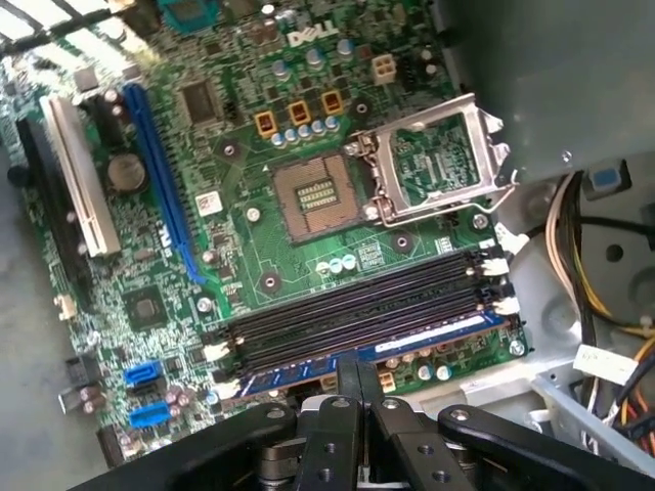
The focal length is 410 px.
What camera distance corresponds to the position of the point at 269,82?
0.718ft

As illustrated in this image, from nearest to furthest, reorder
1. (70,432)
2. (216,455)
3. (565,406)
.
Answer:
(216,455)
(565,406)
(70,432)

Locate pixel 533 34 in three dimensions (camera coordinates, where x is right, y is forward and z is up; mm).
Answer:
(76, 148, 80)

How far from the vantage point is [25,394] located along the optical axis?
196 millimetres

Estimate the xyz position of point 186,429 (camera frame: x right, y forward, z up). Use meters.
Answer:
(-0.081, 0.229, -0.102)

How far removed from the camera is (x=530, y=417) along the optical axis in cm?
21.7

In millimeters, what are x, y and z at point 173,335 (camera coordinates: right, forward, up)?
(-87, 227, -48)

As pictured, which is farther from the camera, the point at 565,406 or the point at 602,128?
the point at 565,406

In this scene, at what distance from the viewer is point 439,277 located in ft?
0.706

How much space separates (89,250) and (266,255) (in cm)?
9.2

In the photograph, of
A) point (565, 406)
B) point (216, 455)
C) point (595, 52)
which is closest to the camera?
point (216, 455)

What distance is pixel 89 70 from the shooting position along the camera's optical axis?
0.723 feet

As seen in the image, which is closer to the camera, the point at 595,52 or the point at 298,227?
the point at 595,52

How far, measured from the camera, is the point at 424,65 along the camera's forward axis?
0.704ft

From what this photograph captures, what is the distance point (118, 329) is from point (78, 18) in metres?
0.172

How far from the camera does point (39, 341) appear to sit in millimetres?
212

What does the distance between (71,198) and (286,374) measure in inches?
5.88

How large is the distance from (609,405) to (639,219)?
10.4cm

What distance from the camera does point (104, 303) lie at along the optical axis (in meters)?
0.228

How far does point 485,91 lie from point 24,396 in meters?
0.272

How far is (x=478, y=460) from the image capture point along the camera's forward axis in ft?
0.322

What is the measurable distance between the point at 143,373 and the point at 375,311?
5.18 inches
